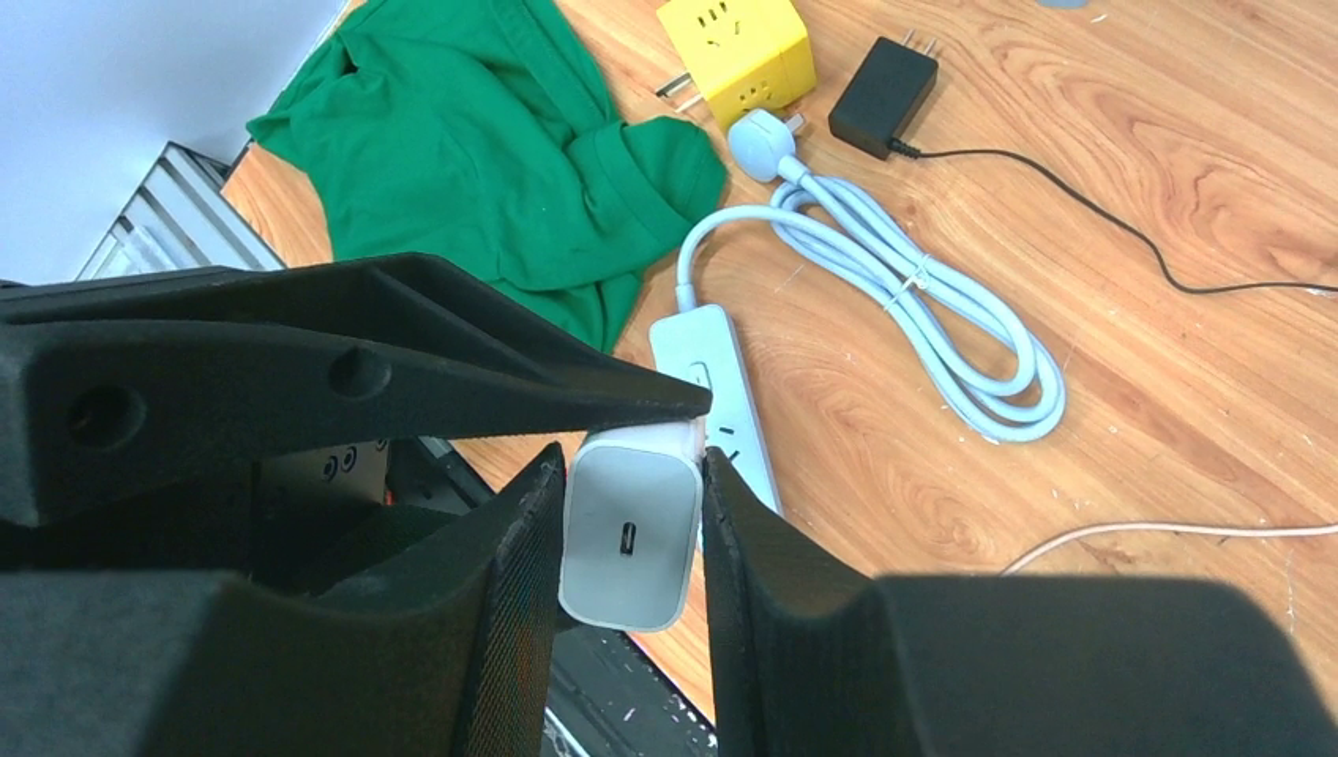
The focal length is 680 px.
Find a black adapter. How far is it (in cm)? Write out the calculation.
Location: (889, 87)
Edge pixels: (857, 72), (917, 110)
Size in the image = sqrt((917 - 857)**2 + (110 - 72)**2) = 71 px
Actual size ~ 3.7 cm
Depth = focal length * actual size / size in the image = 680 * 3.7 / 71 = 35.4 cm
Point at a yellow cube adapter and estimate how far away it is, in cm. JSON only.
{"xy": [740, 38], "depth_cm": 33.4}
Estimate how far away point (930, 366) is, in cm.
33.5
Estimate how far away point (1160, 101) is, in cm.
32.8
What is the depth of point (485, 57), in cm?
43.5
